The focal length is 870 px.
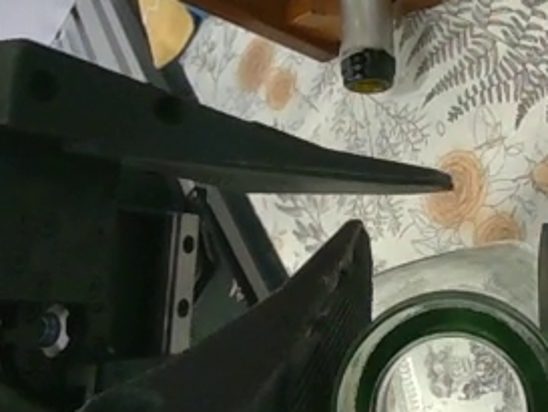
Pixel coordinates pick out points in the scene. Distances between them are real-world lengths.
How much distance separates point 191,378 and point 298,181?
165 millimetres

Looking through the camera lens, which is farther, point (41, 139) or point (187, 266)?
point (187, 266)

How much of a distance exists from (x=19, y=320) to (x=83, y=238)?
0.081ft

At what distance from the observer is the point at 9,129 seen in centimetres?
21.7

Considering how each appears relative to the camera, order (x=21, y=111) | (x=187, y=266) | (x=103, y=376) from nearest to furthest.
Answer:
(x=21, y=111), (x=103, y=376), (x=187, y=266)

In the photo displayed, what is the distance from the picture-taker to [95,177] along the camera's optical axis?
0.245m

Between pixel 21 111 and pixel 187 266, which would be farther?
pixel 187 266

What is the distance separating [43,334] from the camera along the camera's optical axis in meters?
0.244

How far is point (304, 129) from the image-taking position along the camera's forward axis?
0.536m

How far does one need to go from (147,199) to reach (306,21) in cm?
24.5

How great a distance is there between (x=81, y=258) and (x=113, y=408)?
0.541ft

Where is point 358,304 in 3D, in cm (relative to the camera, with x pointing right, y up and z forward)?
(1.3, -1.4, 13.0)

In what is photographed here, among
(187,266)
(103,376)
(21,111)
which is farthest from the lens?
(187,266)

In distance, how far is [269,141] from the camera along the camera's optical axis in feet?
0.791

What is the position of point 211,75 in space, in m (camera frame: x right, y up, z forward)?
(-0.042, 0.094, 0.637)

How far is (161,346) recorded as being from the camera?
0.284m

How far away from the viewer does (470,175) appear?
0.419 m

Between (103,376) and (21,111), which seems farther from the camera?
(103,376)

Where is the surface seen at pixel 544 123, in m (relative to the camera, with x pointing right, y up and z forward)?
(0.125, 0.038, 0.389)

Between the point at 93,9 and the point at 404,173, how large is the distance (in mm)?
642

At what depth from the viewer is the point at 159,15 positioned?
2.336 ft

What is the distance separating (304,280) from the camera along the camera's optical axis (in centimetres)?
11.7

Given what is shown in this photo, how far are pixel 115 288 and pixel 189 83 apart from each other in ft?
1.328
